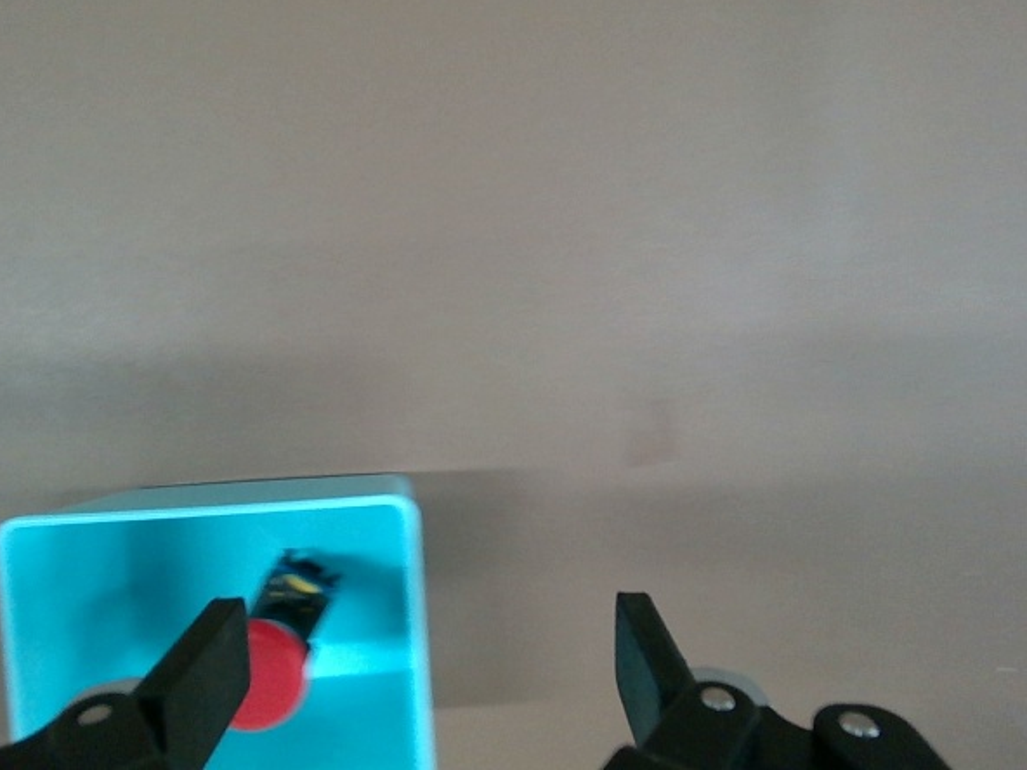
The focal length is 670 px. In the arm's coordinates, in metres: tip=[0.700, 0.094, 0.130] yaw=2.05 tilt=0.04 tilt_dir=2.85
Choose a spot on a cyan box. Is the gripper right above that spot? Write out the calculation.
Cyan box: pixel (103, 580)
Where the gripper would land: (446, 483)
Offset right in the picture: about -0.141 m
Offset up in the picture: about -0.031 m
Picture right, in the arm's axes = (cos(yaw), sin(yaw)) = (cos(2.05), sin(2.05)) = (-0.461, 0.887)
Picture up, in the arm's axes = (-sin(yaw), cos(yaw)) = (-0.887, -0.461)
Move = offset right * picture right + offset up * picture up = -0.141 * (-0.461, 0.887) + (-0.031) * (-0.887, -0.461) = (0.092, -0.111) m
New position = tip + move = (0.700, 0.094) + (0.092, -0.111) = (0.792, -0.017) m
Length of the move = sqrt(0.092^2 + (-0.111)^2) = 0.144 m
Lined up (within 0.02 m)? 0.144 >= 0.02, so no
